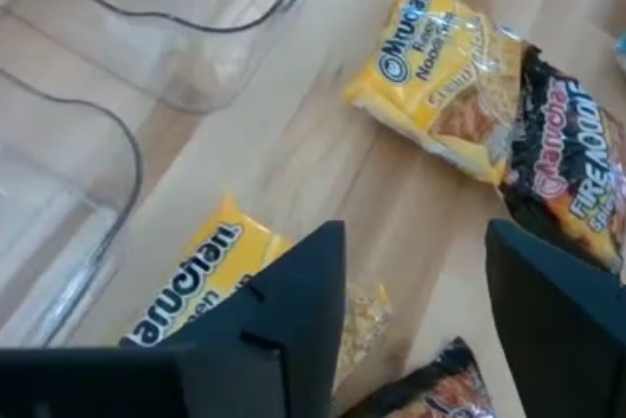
the yellow-orange Maruchan packet at x=435, y=86 sideways correction (mm; count right as positive) = +33
the yellow packet at x=231, y=248 horizontal side vs hand = left
remaining fingertip advance to the yellow-orange Maruchan packet at x=435, y=86 (mm) = 231
gripper line to the yellow packet at x=231, y=248, vertical (wrist cam) (mm; count down as positive) = +77
tool tip to the yellow packet at x=231, y=248 along axis (mm) = 132
